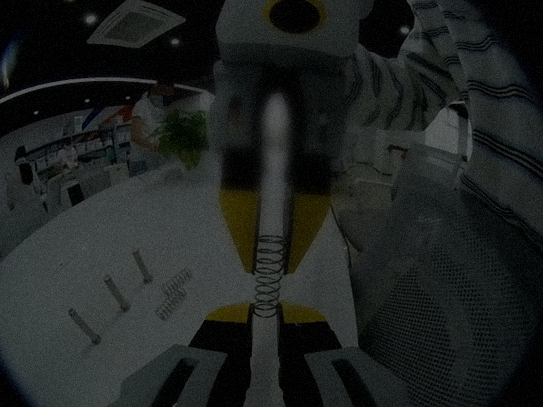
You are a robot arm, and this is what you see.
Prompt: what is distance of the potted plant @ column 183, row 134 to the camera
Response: 66.4 cm

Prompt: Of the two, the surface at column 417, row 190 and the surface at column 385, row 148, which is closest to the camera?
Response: the surface at column 417, row 190

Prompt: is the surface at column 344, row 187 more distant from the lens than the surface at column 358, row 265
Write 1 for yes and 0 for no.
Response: 1

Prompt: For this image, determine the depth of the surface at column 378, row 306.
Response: 19.1 cm

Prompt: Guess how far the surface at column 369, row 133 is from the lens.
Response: 456.6 cm

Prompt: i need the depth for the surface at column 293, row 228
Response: 9.7 cm

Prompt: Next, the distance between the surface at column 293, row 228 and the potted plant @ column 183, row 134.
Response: 72.8 cm

